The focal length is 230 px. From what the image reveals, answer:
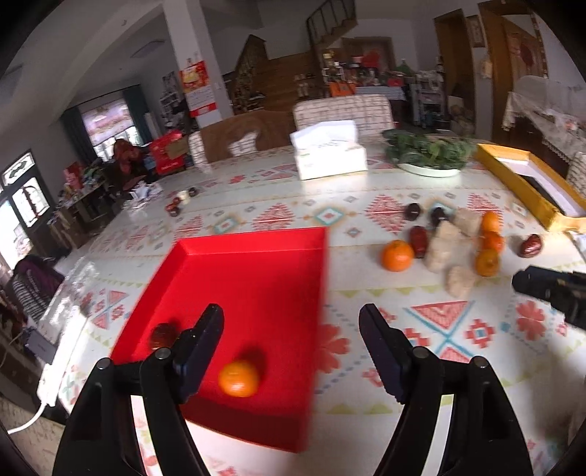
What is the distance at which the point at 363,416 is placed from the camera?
0.445ft

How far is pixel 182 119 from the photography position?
2289 mm

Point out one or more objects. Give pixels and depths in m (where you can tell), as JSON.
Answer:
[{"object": "white power strip", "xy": [62, 352]}, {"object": "yellow box", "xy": [524, 186]}, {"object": "dark date", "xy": [163, 334], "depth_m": 0.207}, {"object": "red tray", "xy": [256, 264], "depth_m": 0.294}, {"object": "white tissue box", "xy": [329, 156], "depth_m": 0.418}]

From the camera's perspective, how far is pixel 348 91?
2109 mm

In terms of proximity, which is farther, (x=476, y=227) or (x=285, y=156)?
(x=285, y=156)

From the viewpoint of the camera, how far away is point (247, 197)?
45.9 centimetres

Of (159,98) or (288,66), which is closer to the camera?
(288,66)

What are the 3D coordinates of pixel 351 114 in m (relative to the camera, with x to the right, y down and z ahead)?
(0.247, -0.551, 0.802)

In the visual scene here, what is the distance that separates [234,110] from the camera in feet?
9.44

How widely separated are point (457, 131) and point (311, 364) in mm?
3637

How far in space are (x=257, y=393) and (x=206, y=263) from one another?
0.681ft

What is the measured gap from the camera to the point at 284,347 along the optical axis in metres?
0.20

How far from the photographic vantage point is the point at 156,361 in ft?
0.20

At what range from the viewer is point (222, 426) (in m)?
0.14

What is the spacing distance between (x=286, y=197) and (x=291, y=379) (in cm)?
32.4

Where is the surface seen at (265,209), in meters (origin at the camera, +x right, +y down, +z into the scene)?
(-0.048, -0.068, 0.403)

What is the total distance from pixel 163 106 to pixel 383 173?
7076mm

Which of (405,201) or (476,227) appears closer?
(476,227)
